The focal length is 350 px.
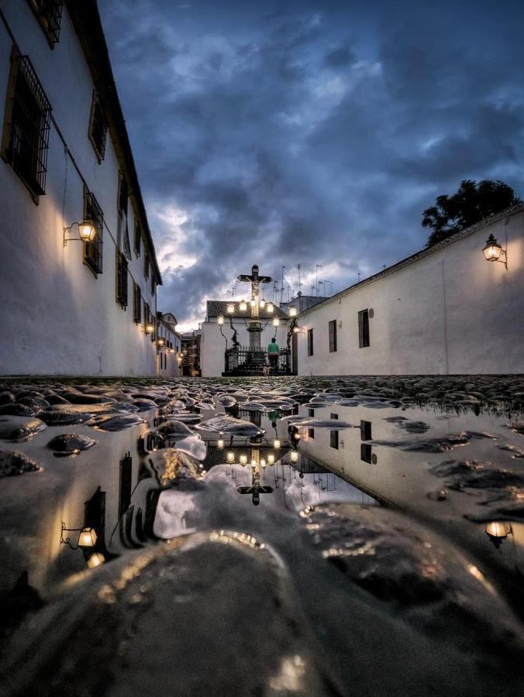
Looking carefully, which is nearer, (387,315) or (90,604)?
(90,604)

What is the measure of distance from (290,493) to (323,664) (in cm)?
45

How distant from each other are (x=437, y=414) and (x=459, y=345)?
27.7ft

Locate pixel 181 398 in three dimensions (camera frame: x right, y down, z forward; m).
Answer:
(-0.77, 0.48, 3.33)

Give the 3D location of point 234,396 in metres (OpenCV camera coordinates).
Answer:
(-0.29, 0.50, 3.63)

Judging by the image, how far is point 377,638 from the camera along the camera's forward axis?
33cm

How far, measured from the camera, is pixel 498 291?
8266 mm

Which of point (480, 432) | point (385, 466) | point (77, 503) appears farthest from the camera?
point (480, 432)

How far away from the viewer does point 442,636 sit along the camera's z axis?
1.09 ft

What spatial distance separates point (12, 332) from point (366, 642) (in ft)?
15.4

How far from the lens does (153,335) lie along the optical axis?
17.7 metres

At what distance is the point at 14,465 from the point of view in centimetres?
88

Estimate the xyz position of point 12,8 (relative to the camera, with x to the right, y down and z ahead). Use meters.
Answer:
(-2.81, -3.83, 3.93)

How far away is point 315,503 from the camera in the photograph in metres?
0.69

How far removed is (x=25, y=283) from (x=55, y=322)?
101 cm

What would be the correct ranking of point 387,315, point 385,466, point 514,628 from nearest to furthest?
1. point 514,628
2. point 385,466
3. point 387,315

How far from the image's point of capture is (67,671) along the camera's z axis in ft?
0.93

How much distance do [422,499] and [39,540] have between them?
0.69m

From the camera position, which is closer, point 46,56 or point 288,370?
point 46,56

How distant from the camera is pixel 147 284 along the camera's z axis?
1631cm

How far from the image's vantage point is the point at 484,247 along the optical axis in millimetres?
8312

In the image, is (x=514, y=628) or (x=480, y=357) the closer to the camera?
(x=514, y=628)

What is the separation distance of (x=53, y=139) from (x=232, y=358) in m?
15.6
